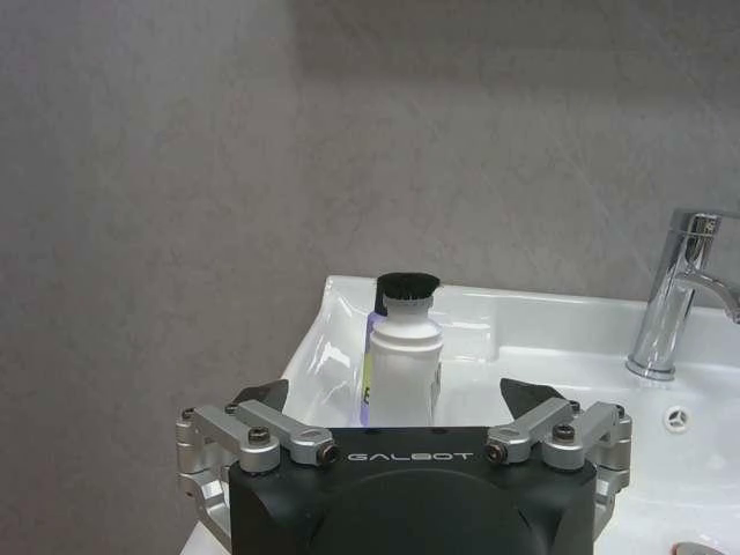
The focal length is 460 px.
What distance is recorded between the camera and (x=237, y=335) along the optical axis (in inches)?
24.17

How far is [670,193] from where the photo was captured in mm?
549

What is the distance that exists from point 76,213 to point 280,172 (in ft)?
0.899

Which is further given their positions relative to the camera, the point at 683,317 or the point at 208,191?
the point at 208,191

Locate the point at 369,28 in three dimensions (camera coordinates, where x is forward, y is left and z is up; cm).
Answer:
(51.9, 0.3, 29.4)

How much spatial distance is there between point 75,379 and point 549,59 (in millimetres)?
747

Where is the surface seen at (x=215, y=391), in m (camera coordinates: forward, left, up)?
(0.635, 0.218, -0.149)

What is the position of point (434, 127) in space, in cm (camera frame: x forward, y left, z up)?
(54.1, -7.4, 18.7)

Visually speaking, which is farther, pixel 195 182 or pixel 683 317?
pixel 195 182

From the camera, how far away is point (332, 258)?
583 mm

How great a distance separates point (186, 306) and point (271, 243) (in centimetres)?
14.7

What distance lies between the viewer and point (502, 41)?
0.516 m

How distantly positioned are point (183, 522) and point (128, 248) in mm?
422

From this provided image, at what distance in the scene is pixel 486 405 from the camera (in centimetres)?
46.8

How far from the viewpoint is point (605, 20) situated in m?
0.508

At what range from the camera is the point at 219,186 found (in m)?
0.568

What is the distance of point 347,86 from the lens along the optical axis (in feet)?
1.753

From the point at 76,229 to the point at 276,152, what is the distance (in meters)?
0.286

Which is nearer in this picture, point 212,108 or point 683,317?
point 683,317

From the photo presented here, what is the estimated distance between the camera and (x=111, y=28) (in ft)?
1.744

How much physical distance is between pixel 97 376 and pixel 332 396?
41.7cm
